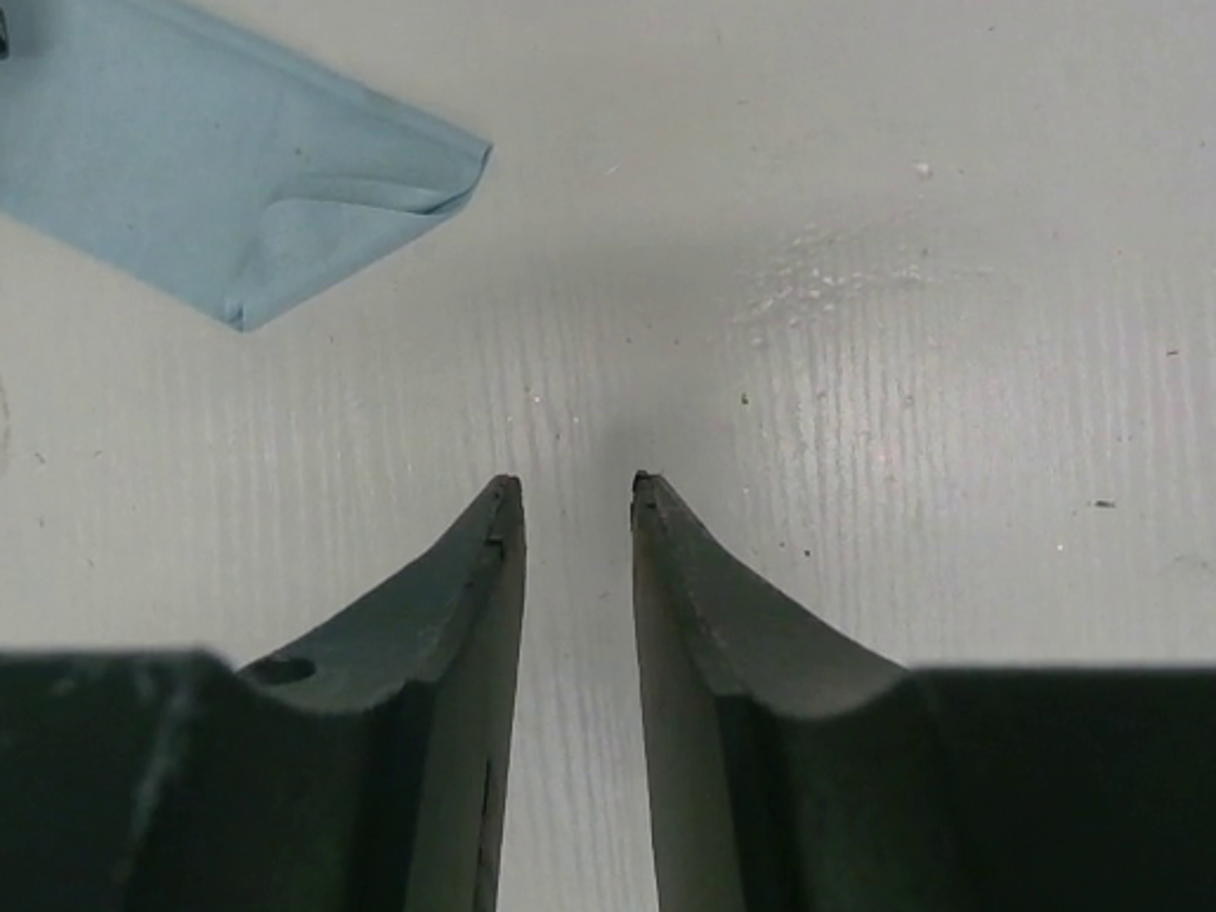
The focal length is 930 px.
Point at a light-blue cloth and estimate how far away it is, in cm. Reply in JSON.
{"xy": [145, 128], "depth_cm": 23.9}
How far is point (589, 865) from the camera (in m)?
0.221
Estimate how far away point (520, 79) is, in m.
0.219
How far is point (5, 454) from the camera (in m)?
0.238
